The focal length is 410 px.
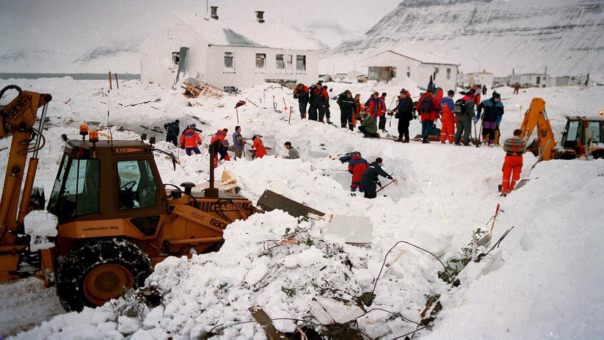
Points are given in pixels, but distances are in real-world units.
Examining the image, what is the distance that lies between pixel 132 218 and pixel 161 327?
1619 mm

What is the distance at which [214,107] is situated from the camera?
21.9 m

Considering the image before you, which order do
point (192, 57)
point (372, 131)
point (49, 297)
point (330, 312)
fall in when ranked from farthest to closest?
point (192, 57), point (372, 131), point (49, 297), point (330, 312)

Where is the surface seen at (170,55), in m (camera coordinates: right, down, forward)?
(-10.31, -8.99, 32.47)

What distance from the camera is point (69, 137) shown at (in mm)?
13922

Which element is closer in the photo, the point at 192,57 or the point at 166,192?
the point at 166,192

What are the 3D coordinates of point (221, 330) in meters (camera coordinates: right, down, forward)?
(-0.79, 1.57, 4.07)

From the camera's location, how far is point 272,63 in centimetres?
3334

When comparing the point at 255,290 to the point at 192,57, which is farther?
the point at 192,57

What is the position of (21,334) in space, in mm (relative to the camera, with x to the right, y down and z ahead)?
(-2761, 1614, 4078)

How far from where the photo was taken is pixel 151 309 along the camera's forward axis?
175 inches

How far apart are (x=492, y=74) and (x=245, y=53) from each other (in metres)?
49.1

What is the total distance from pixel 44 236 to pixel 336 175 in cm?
867

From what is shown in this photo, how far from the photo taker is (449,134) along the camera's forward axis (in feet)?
44.7

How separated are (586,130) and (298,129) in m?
8.99

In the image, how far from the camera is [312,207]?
7.54 metres

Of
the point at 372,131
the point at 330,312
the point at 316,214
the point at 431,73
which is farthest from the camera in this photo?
the point at 431,73

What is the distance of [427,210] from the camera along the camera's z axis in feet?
24.4

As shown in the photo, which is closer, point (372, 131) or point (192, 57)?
point (372, 131)

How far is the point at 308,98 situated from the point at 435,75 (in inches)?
1131

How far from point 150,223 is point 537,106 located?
10783 mm

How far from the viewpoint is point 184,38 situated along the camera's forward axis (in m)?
31.4

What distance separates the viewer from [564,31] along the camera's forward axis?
37531mm
